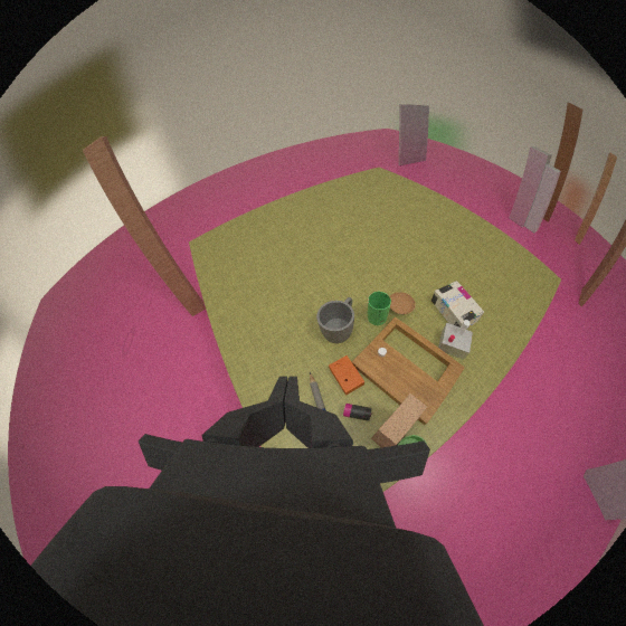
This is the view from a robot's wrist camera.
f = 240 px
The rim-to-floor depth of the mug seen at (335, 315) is 5cm.
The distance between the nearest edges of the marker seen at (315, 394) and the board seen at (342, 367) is 4cm.
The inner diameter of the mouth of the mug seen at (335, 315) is 7cm.
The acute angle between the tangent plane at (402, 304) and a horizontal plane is 1°.
